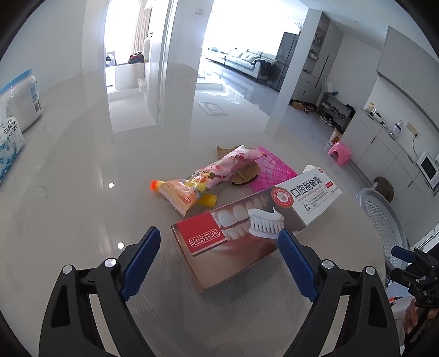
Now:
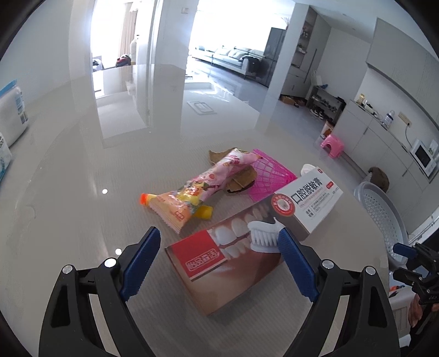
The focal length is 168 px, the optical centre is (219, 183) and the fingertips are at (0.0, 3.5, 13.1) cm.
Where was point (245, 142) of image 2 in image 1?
[252, 143]
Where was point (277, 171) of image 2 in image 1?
[279, 168]
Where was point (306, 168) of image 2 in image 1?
[308, 168]
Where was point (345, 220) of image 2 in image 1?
[343, 218]
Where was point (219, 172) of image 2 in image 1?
[225, 164]
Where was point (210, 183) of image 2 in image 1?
[216, 173]
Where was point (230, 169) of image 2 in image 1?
[235, 162]
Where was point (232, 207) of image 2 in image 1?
[235, 198]
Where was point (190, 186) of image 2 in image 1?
[197, 175]
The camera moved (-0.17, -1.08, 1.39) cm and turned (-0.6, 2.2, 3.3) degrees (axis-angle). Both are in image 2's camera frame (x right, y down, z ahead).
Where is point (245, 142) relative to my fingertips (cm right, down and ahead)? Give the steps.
Match in image 1: (252, 143)
Lens distortion: small
With the camera's turn undone = (252, 143) rotated by (0.6, -2.2, -3.3) degrees = (243, 140)
Disparity in x = 243 − 245 = -2 px, too small to triangulate
Depth by eye ≈ 26.5 cm
Right of the camera ≈ 4.2 cm
Down from the camera ≈ -6.7 cm
From the fingertips = (right, down, depth) − fingertips = (4.2, -6.7, 26.5) − (0.0, 3.5, 13.1) = (4.2, -10.2, 13.4) cm
Would the fingertips close on that exact spot? no
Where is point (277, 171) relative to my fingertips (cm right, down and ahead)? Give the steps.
Match in image 1: (279, 168)
Lens distortion: small
With the camera's turn undone = (279, 168) rotated by (0.6, -2.2, -3.3) degrees = (271, 163)
Disparity in y = 163 − 171 = -8 px, too small to triangulate
Depth by eye ≈ 17.5 cm
Right of the camera ≈ 6.3 cm
Down from the camera ≈ -1.3 cm
From the fingertips = (right, down, depth) − fingertips = (6.3, -1.3, 17.5) − (0.0, 3.5, 13.1) = (6.3, -4.8, 4.4) cm
Would the fingertips close on that exact spot? no
